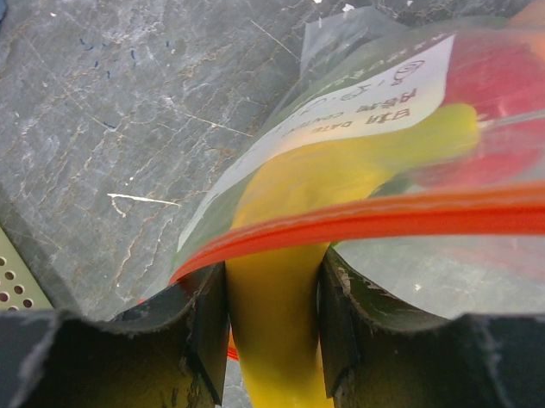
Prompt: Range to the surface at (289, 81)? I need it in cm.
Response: roughly 26.9 cm

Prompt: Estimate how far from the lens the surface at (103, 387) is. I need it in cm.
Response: roughly 4.2 cm

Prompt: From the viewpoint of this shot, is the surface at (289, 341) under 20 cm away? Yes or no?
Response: yes

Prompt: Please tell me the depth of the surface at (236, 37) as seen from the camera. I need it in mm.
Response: roughly 269 mm

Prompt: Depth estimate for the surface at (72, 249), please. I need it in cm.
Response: roughly 31.9 cm

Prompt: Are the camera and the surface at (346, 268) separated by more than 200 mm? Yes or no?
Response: no

